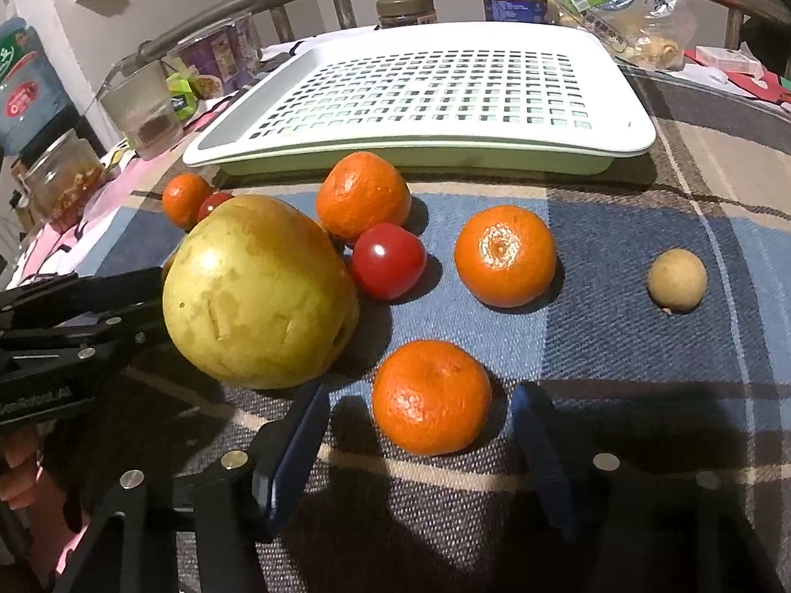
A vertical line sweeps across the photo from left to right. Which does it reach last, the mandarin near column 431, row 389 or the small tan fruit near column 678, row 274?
The small tan fruit.
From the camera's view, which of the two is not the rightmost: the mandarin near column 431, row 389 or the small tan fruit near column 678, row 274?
The mandarin.
